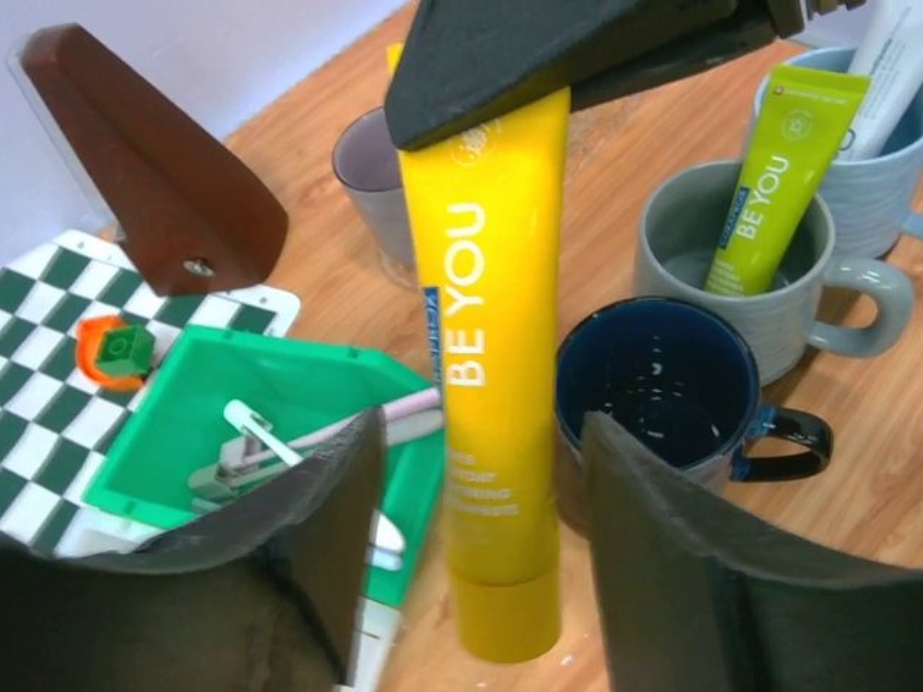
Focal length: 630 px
**Question:** How far is the dark blue mug displaced sideways from the gripper fingers in cm?
**Answer:** 8.5 right

**Question:** How far would the fingers have to move in a straight line to touch the yellow tube located at 485,179 in cm?
**Answer:** 5.8

